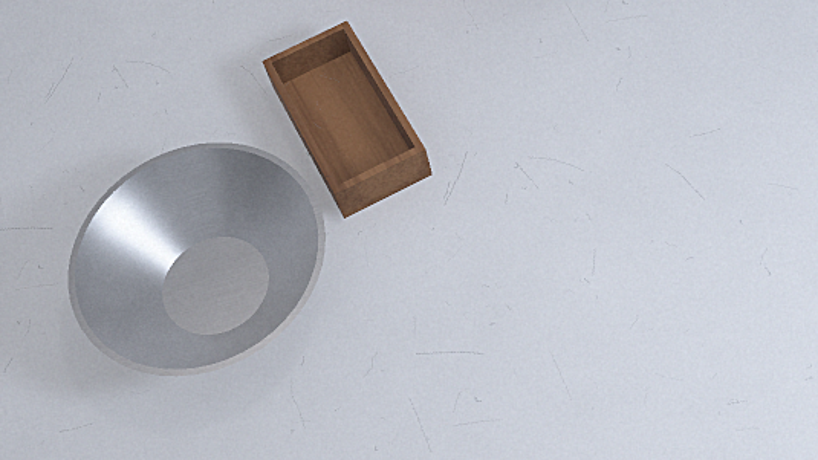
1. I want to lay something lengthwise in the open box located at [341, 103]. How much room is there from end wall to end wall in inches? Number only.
3.2
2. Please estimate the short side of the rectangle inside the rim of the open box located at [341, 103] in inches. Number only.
1.6
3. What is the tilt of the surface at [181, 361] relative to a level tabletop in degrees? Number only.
48
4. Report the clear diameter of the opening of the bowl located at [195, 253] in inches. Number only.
4.3
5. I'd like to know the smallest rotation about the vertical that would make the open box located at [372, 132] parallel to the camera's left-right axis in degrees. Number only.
64
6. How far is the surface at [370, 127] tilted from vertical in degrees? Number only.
90
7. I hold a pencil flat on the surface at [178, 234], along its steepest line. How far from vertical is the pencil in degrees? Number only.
47
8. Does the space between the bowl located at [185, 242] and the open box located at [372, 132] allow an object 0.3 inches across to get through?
yep
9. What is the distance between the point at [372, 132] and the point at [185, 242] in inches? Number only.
4.1
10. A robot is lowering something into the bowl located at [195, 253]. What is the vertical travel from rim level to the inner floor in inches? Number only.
1.2
